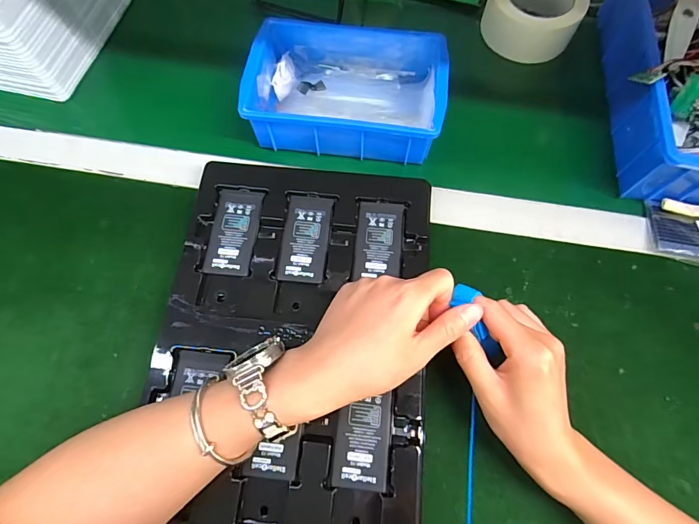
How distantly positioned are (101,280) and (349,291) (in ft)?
0.834

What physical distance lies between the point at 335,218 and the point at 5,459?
0.340m

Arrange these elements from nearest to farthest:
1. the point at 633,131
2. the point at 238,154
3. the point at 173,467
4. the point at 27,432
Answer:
the point at 173,467, the point at 27,432, the point at 633,131, the point at 238,154

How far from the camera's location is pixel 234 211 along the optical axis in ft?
1.286

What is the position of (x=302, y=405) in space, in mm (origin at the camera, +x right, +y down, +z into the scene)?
(-30, 94, 270)

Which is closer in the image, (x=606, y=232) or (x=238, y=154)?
(x=606, y=232)

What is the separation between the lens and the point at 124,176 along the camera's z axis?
43.3 centimetres

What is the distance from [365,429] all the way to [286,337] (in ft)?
0.320

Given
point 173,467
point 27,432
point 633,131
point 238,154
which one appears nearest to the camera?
point 173,467

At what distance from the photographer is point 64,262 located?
0.400 m

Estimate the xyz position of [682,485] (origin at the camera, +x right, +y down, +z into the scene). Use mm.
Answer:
(269, 180, 327)

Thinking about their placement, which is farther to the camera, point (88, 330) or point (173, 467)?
point (88, 330)

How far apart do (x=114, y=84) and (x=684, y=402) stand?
2.325ft

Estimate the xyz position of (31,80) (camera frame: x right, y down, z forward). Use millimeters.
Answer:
(-346, -199, 434)

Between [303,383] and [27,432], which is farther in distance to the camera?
[27,432]

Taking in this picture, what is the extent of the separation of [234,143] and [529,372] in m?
0.508

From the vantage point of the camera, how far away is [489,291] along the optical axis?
380mm

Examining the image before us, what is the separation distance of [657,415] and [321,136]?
0.396 m

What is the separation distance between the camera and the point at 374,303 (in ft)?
0.945

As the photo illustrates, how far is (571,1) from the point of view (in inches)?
17.29

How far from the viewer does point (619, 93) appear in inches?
16.76

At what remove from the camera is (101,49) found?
48.9 centimetres

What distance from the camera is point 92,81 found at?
0.498 m
